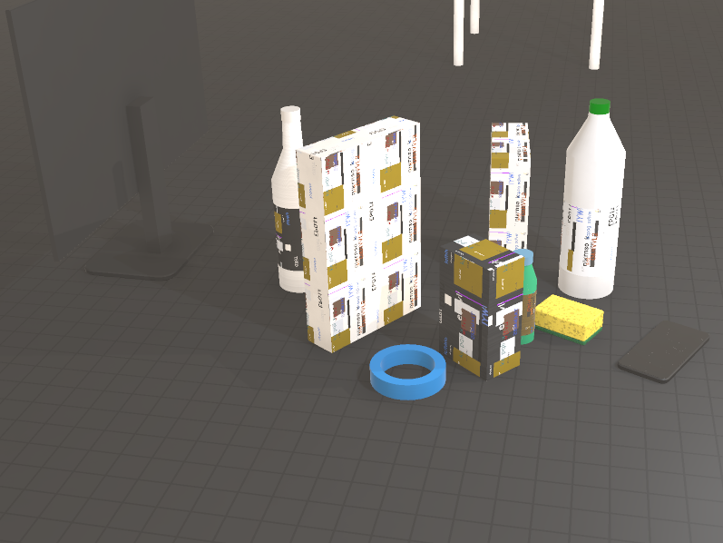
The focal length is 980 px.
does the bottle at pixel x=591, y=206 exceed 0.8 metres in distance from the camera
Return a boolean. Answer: true
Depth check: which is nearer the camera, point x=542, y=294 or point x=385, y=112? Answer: point x=542, y=294
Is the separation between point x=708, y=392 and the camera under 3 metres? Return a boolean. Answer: true
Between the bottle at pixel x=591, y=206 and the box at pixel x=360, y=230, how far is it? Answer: 0.36 metres
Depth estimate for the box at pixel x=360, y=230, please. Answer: 1.41 metres
